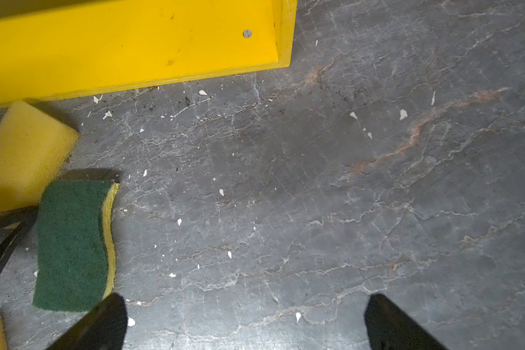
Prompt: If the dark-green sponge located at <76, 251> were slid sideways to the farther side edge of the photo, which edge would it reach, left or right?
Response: Right.

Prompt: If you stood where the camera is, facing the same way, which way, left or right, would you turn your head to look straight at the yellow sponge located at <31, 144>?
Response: Left.

